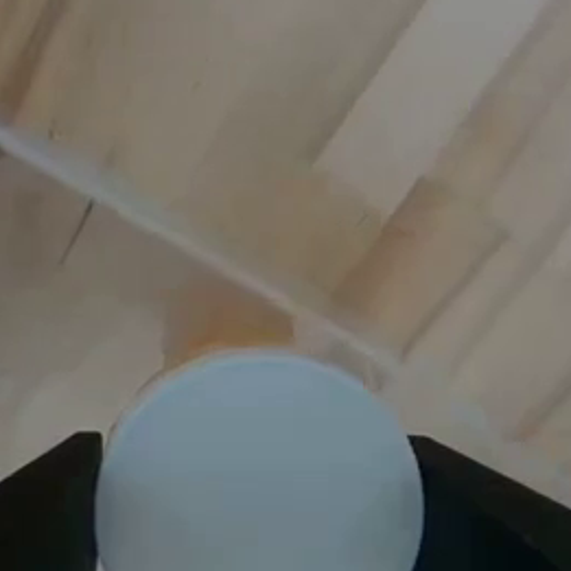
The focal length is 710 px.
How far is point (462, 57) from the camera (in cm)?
15.4
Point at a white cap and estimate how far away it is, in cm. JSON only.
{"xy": [259, 491], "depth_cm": 9.0}
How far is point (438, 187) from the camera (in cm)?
16.3
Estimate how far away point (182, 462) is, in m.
0.090
